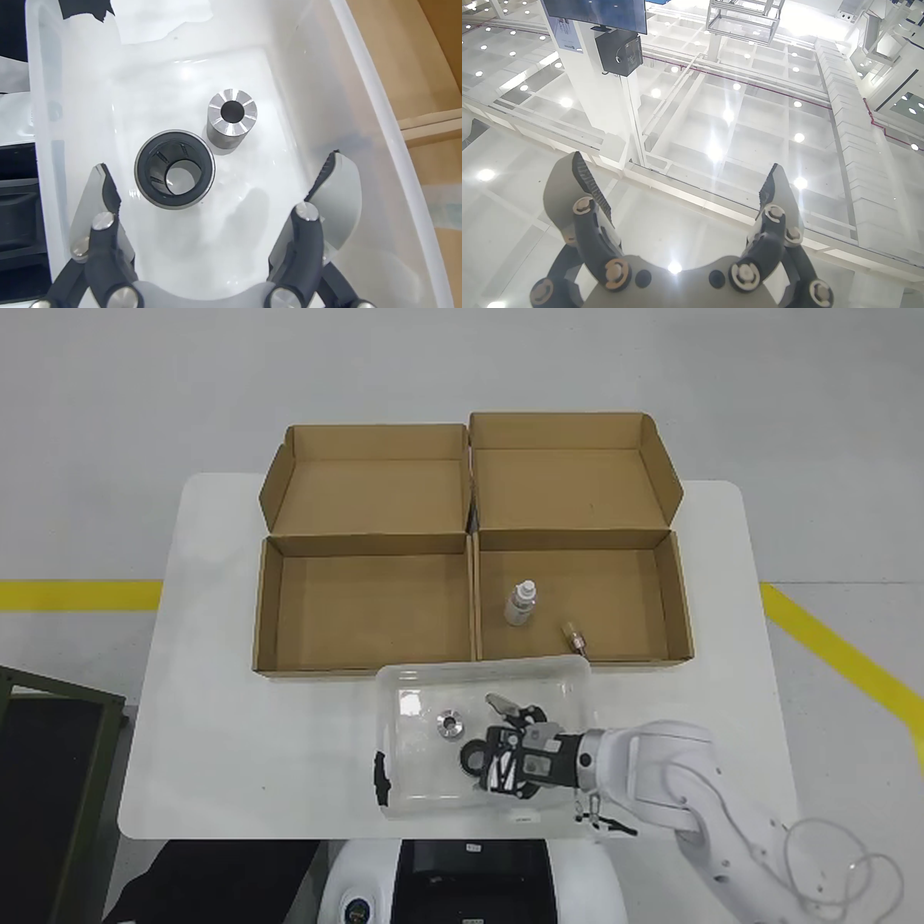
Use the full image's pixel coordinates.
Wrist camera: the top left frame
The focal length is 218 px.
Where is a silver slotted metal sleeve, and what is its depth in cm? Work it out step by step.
Location: (232, 116)
Opposite edges: (207, 117), (256, 120)
Apparent size = √((256 - 207)² + (120 - 117)²) = 49 px
Actual size ≈ 3.7 cm
Depth = focal length · actual size / apparent size = 218 · 3.7 / 49 = 16.5 cm
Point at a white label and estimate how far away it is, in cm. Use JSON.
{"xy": [161, 5], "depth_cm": 15.7}
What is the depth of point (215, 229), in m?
0.199
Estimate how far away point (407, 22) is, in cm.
24.1
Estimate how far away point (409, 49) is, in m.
0.234
